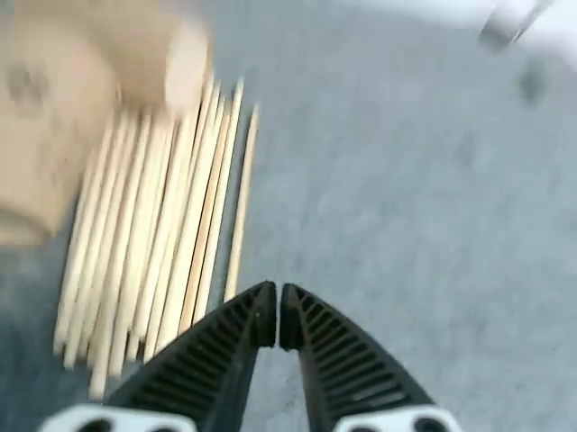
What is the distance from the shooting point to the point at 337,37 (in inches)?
15.84

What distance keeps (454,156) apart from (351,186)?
0.379ft

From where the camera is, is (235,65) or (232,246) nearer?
(232,246)

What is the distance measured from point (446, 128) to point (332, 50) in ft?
0.426

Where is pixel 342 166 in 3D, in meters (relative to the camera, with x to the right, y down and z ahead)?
(0.033, -0.038, 0.310)

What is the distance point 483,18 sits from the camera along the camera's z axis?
18.26 inches

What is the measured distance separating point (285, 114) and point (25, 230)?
0.193 metres

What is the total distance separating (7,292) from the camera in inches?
7.79

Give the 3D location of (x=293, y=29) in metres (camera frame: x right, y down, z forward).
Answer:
(-0.006, -0.178, 0.388)

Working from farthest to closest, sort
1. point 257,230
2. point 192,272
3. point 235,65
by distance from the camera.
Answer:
point 235,65, point 257,230, point 192,272

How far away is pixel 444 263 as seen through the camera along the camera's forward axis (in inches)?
11.30

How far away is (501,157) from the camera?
375 millimetres

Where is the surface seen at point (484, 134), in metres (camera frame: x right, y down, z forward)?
(0.175, -0.077, 0.385)

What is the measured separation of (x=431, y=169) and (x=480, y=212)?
0.052 m

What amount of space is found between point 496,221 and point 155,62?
27.2 centimetres

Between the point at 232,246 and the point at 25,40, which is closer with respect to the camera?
the point at 25,40

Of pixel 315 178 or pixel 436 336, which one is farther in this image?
pixel 315 178

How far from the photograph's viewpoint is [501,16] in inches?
18.07

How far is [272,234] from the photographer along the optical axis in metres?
0.259

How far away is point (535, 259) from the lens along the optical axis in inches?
12.41

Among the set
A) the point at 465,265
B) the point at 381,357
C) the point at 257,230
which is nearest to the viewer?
the point at 381,357

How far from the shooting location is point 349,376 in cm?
8.8

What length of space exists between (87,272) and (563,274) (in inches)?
12.95
